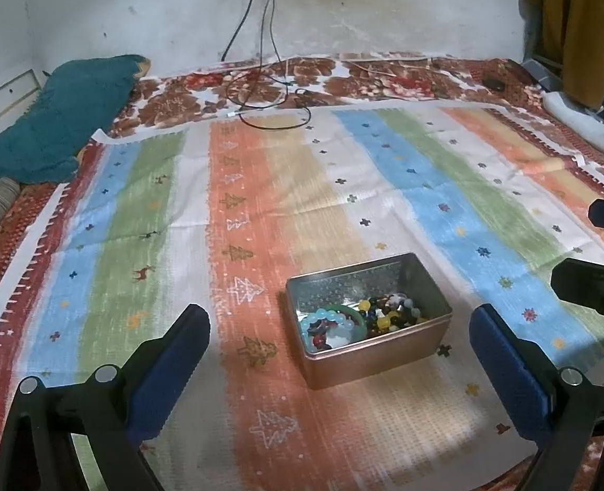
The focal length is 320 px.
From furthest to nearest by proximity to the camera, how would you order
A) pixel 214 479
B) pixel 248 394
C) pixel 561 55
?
pixel 561 55, pixel 248 394, pixel 214 479

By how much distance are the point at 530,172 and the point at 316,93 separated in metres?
0.64

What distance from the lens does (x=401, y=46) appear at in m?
1.04

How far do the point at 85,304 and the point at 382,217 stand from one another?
0.45m

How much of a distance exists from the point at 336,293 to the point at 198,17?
105.6cm

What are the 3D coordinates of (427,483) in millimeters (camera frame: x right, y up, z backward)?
(96, -202, -199)

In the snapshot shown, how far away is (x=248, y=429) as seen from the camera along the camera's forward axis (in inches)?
10.05

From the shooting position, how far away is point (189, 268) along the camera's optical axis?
41.0 cm

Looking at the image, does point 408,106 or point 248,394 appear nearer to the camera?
point 248,394

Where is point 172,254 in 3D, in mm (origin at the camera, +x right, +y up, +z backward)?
(-183, -15, -429)

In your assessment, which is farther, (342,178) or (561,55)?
(561,55)

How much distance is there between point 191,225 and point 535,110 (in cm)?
120.5

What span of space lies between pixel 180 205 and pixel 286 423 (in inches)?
15.29

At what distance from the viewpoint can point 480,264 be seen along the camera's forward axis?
39.5cm

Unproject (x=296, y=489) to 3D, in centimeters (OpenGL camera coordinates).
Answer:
(-1.1, -20.2, -21.1)

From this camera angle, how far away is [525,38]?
1007mm

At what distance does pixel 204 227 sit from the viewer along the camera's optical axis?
1.538 ft

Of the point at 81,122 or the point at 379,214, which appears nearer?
the point at 379,214

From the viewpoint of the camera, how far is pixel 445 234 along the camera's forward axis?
447 millimetres

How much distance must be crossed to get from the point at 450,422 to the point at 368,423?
76mm

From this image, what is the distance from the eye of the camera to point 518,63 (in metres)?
0.99

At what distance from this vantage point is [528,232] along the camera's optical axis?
0.44m

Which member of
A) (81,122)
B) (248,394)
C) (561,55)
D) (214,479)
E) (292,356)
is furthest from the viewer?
(561,55)
